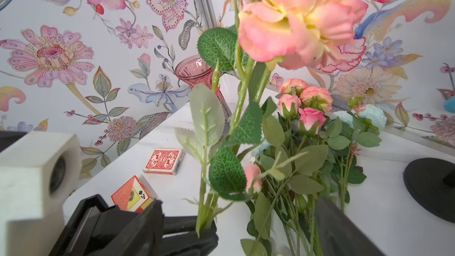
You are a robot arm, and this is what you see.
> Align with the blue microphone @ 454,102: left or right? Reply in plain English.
Aligning the TCP with the blue microphone @ 454,102 requires a shift to the right.
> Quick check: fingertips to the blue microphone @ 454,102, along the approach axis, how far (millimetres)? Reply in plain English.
The approach-axis offset between the TCP and the blue microphone @ 454,102 is 235 millimetres.
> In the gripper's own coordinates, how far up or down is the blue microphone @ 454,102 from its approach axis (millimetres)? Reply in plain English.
In the end effector's frame, the vertical correction needed to align with the blue microphone @ 454,102 is 50 millimetres down.
